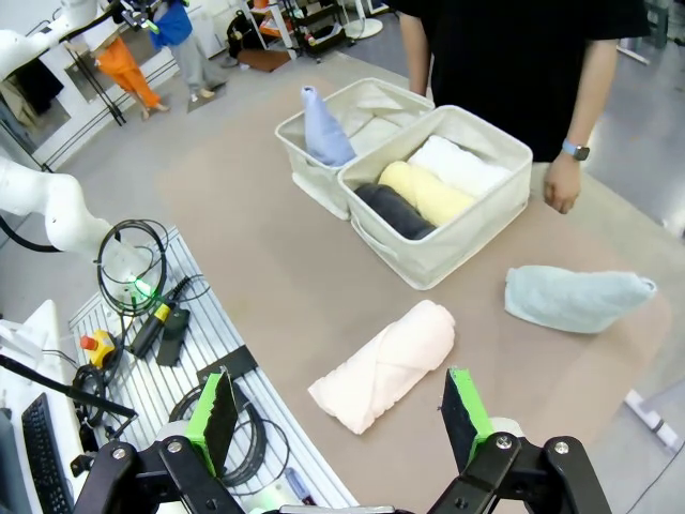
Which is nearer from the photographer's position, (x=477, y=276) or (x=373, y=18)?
(x=477, y=276)

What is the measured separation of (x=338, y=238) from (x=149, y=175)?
2550 millimetres

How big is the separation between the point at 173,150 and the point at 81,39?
1.694 m

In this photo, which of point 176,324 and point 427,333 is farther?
point 176,324

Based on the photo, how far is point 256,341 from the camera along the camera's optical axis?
0.678 meters

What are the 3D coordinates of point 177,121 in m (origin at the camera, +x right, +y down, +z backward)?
(-1.465, -1.272, -3.043)

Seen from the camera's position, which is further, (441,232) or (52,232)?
(52,232)

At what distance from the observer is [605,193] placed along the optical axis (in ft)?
5.436

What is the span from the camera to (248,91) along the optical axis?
2.943 m

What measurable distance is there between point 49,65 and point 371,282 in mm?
4118

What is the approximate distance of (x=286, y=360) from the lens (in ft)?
2.110

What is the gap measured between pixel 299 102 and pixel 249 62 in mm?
2663

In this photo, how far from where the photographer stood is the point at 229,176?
3.124 ft

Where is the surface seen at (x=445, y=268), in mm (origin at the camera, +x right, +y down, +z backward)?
(168, 3, -626)

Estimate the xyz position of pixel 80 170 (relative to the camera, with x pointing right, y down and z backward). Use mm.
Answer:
(-2659, -965, -3218)

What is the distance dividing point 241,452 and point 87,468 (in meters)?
0.415

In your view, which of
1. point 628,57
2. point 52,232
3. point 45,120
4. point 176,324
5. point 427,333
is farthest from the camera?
point 45,120

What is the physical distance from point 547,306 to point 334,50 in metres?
3.123

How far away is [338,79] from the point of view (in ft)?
8.801

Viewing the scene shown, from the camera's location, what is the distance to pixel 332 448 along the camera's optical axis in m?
0.546

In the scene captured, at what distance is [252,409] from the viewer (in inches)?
29.54

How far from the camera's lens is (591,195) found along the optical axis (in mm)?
1671

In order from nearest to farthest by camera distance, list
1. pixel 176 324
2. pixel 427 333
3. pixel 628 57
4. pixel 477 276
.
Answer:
pixel 427 333
pixel 477 276
pixel 176 324
pixel 628 57
